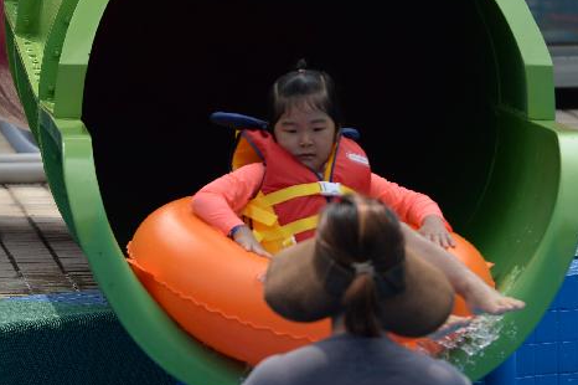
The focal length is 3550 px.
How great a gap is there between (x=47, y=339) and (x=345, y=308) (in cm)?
424

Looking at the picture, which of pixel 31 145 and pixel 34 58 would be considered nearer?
pixel 34 58

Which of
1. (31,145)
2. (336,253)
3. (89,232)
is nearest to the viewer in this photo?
(336,253)

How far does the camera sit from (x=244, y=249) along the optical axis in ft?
27.5

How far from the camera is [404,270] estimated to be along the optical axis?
16.0 feet

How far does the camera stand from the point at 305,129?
30.8 ft

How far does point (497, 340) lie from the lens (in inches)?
317

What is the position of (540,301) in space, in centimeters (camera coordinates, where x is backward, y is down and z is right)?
(-821, 25, 58)

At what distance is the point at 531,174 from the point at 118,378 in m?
1.24

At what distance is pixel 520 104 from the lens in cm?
928

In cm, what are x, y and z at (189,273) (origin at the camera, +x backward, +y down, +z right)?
(-814, 19, -23)

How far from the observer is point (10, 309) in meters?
9.34

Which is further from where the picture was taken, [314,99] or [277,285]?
[314,99]

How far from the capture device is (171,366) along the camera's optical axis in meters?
7.86

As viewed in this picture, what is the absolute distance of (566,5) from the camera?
18.9m

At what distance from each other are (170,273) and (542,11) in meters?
10.8

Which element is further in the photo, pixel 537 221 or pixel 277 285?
pixel 537 221

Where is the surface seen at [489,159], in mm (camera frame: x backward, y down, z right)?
(-10042, -93, 566)

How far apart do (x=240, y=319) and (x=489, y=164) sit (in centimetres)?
229

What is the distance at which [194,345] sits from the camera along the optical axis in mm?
8043

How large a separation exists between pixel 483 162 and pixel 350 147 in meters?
0.58

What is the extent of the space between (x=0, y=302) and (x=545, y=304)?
6.40 feet

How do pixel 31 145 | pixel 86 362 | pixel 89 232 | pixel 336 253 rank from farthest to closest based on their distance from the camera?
pixel 31 145, pixel 86 362, pixel 89 232, pixel 336 253
